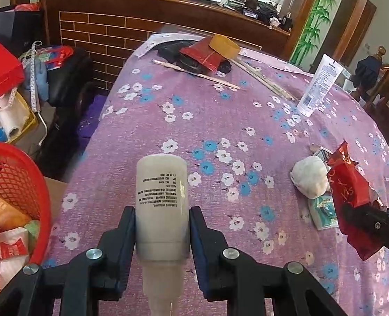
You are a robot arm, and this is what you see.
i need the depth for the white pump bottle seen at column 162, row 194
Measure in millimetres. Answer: approximately 105 mm
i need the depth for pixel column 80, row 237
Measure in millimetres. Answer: approximately 184 mm
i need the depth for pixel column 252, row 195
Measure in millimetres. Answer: approximately 284 mm
